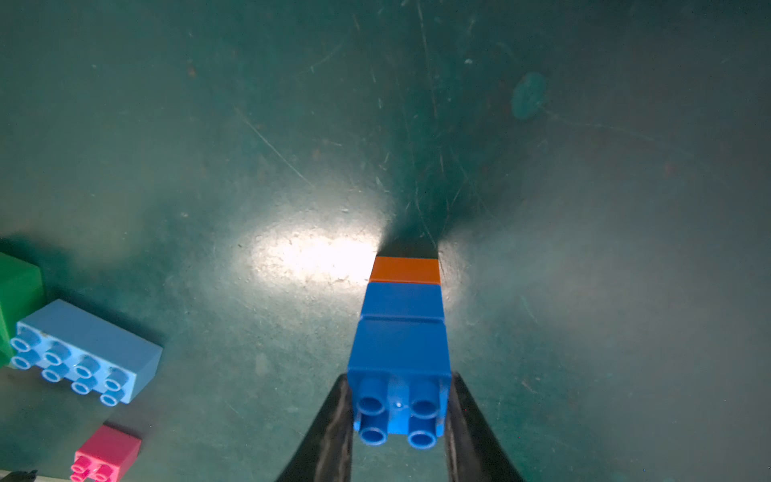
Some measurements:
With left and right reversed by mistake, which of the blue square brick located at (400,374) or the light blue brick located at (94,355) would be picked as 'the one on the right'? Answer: The light blue brick
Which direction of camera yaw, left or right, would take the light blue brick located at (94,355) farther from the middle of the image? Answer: Right
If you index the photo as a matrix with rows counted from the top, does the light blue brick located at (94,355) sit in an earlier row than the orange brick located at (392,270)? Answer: No
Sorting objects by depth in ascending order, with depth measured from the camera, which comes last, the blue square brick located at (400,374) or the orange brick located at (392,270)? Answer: The orange brick
